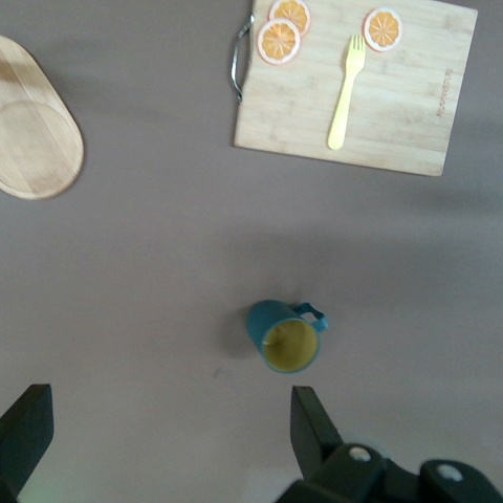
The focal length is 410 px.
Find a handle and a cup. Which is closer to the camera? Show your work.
Handle: at (250, 20), depth ≈ 54.9 cm
Cup: at (285, 340), depth ≈ 61.0 cm
Compare the depths: 54.9 < 61.0
Closer to the camera: handle
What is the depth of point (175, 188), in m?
0.589
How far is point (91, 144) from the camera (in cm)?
56.2
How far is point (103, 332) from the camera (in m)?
0.614
